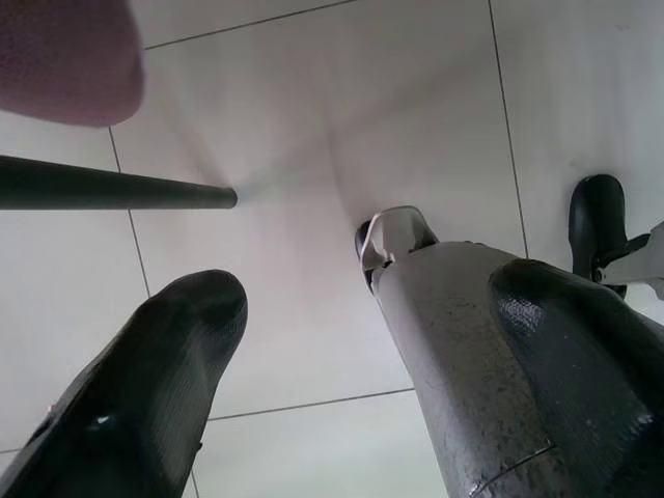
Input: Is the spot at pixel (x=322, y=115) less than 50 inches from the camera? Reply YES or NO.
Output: YES.
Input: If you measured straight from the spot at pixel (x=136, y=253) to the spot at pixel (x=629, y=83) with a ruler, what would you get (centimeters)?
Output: 73.7 centimeters.
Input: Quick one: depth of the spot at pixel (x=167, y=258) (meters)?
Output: 0.636 meters.
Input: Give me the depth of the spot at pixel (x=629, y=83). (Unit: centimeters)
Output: 56.5 centimeters.
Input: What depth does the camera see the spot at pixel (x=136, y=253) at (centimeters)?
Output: 63.6 centimeters.
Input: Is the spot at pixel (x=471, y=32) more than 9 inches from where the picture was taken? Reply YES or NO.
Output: YES.
